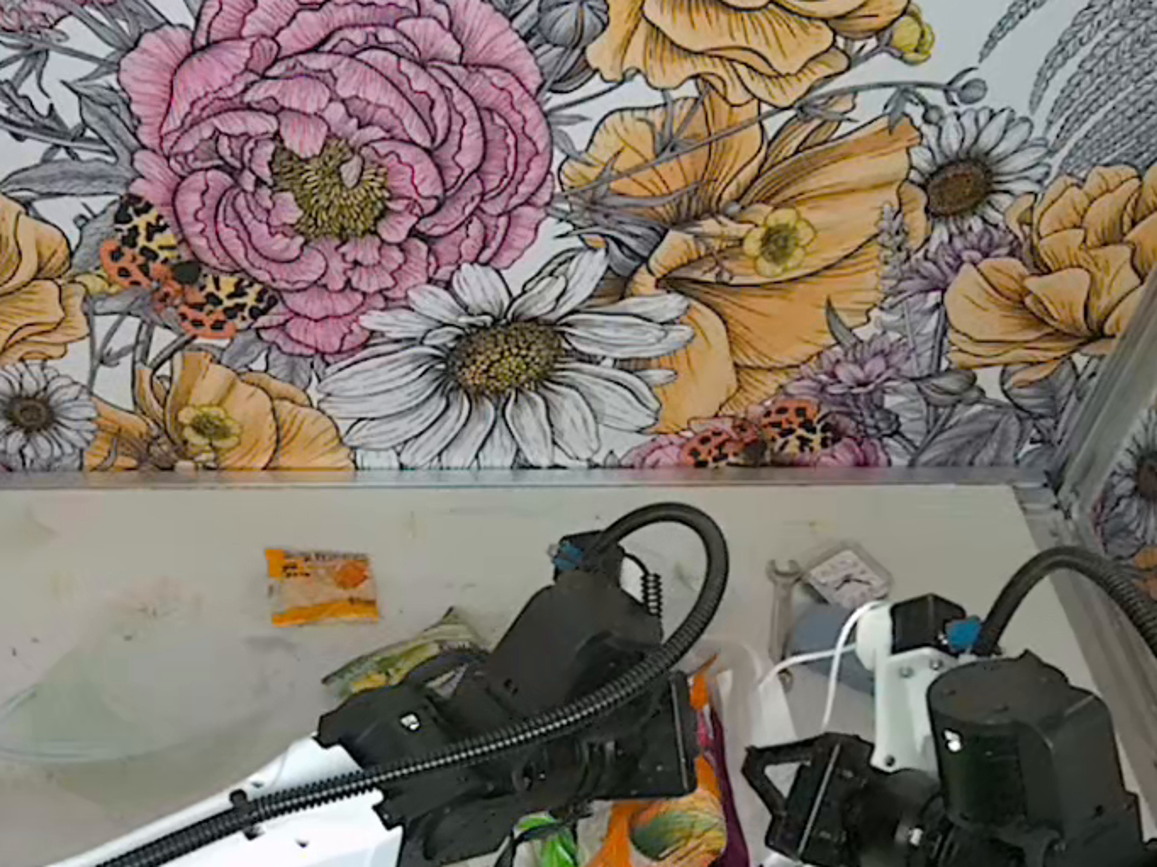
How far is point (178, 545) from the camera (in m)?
1.18
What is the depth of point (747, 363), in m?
1.18
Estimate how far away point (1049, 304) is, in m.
1.14
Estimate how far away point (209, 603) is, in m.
1.13
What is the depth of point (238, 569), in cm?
113.7
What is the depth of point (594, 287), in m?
1.10
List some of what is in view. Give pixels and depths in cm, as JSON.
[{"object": "small orange cracker packet", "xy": [306, 584], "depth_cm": 112.2}]
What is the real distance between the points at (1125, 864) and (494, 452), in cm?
79.1
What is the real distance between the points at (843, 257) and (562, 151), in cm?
26.4
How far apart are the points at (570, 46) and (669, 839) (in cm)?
58.8
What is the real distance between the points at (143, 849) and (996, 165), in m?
0.89
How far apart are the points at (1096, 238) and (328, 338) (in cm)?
65.7
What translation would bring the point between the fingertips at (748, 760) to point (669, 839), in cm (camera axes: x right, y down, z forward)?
-4.9, 4.1, -1.8
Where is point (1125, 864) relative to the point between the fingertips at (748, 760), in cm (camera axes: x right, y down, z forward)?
10.7, 1.9, -19.6
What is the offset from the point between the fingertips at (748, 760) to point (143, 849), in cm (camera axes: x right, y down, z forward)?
-29.8, 0.5, -23.5
